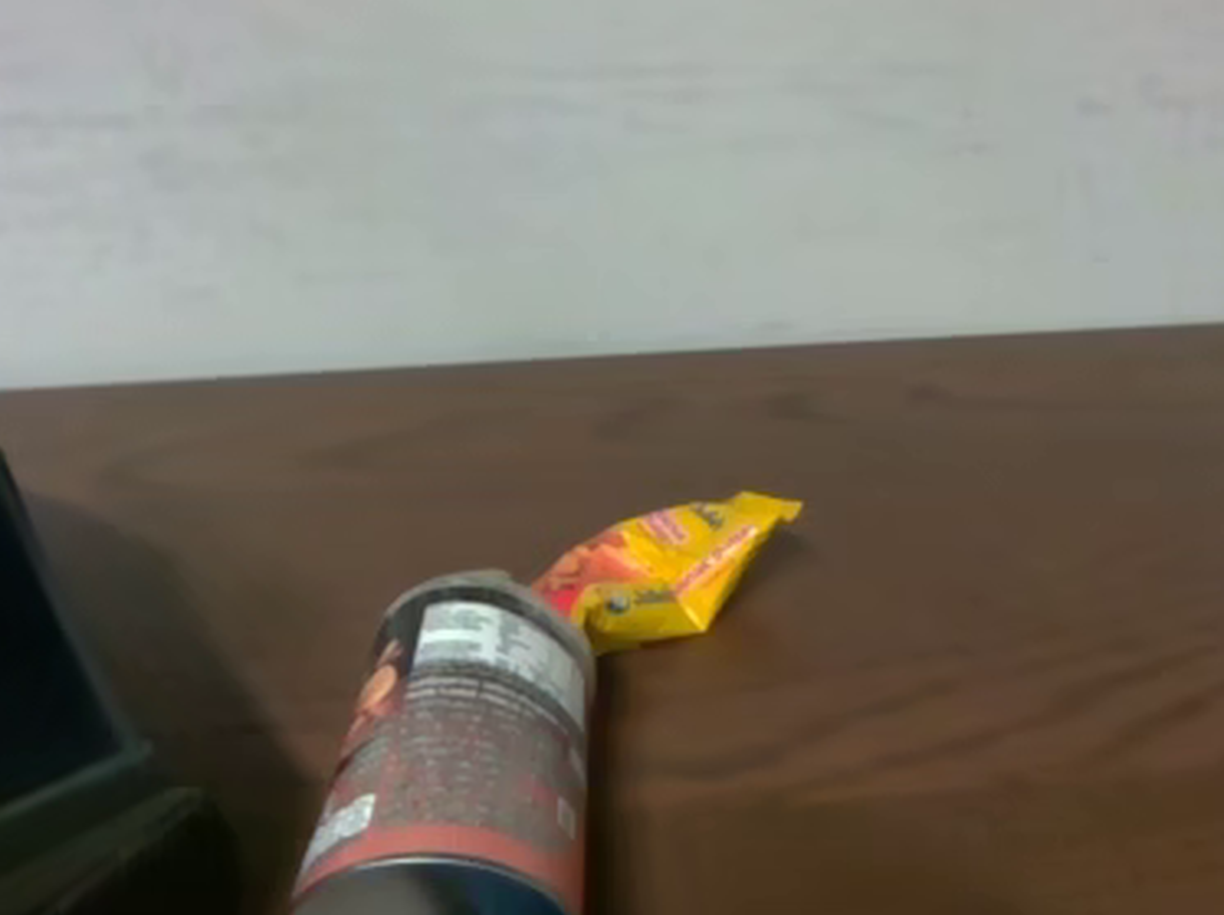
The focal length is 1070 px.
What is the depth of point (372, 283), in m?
0.573
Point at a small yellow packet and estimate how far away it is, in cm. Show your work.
Position in the image: (644, 582)
Edge pixels: (656, 511), (691, 634)
Span in the image = √((691 - 656)² + (634 - 511)²) = 128 px
Real span ≈ 4.8 cm
Depth = focal length · real span / span in the image = 1070 · 4.8 / 128 = 40.1 cm
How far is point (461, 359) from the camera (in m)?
0.598
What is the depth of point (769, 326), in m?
0.605
